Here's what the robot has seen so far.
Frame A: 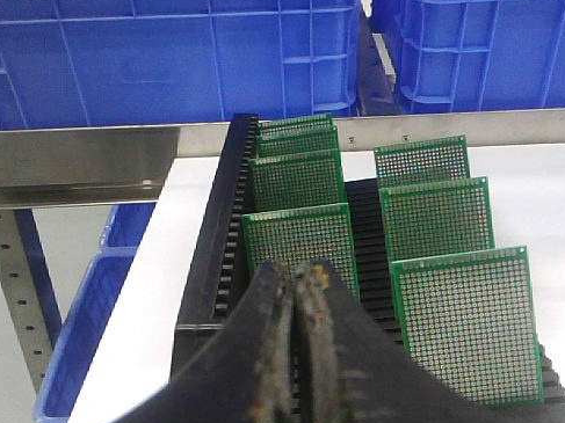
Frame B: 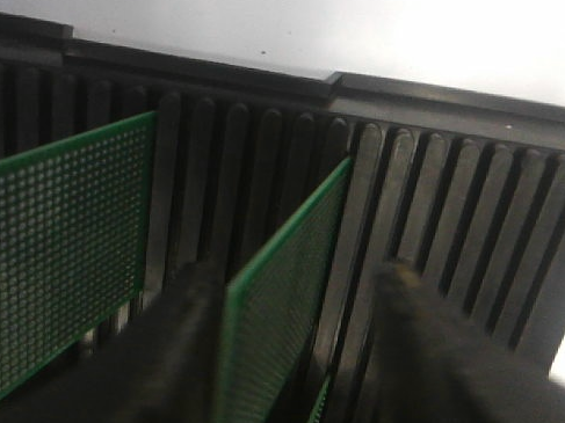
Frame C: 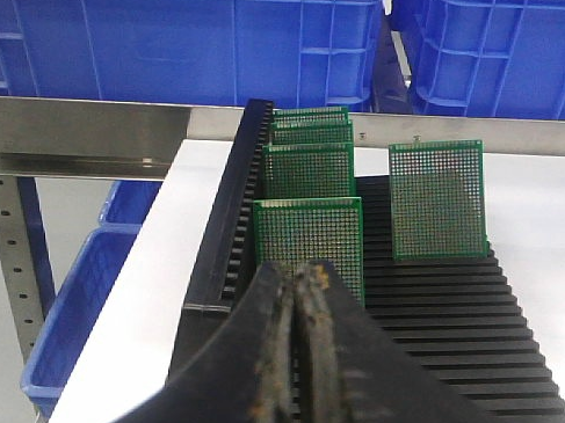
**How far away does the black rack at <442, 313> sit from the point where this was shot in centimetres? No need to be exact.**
33

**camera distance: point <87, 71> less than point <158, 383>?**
Nope.

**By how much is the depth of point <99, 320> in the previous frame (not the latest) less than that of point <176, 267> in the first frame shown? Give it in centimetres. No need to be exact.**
27

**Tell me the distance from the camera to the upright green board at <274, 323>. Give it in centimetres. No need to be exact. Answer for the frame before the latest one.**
13

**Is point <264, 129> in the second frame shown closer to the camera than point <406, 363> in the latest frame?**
Nope.

